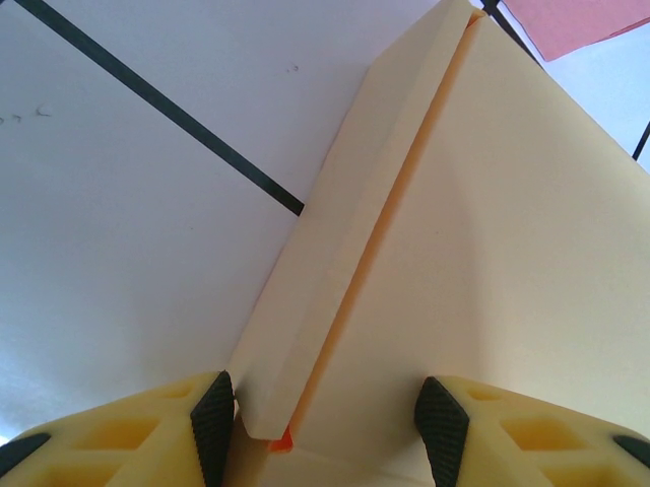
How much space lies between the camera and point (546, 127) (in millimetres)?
97

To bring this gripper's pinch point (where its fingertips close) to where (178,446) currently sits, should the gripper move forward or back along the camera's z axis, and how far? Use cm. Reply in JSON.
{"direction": "back", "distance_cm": 3.1}

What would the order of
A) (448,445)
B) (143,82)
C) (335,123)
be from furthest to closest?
(335,123) > (143,82) > (448,445)

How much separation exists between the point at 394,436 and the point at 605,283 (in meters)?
0.07

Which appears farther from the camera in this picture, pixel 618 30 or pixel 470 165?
pixel 618 30

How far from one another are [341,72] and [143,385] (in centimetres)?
10.2

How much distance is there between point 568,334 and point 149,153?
11.8 centimetres

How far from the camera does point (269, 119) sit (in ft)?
0.36

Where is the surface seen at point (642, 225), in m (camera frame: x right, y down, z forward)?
(0.092, -0.006, 0.115)

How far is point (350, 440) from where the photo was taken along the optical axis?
0.268 feet

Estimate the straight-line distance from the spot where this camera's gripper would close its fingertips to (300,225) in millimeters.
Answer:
43

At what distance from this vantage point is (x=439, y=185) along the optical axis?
0.09 metres

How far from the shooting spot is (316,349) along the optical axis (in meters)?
0.08

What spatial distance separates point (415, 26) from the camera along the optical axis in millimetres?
97

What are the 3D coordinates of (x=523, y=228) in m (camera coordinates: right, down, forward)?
(0.048, -0.004, 0.096)

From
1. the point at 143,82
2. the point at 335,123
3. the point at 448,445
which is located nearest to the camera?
the point at 448,445

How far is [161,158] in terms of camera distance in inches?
3.95

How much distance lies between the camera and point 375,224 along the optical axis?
0.08m

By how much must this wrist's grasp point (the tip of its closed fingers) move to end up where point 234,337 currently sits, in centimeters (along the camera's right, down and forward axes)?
(-2.6, -0.9, 1.7)

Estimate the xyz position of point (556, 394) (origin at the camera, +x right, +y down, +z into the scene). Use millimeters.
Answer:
(63, 40, 107)

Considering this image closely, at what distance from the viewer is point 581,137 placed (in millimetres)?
103

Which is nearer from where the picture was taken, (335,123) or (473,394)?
(473,394)

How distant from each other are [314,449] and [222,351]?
42 millimetres

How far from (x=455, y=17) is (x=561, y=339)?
0.08m

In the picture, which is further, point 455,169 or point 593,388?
point 593,388

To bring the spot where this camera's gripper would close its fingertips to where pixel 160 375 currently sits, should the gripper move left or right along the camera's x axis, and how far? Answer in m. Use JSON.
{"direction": "left", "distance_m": 0.043}

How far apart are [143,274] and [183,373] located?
2.8 cm
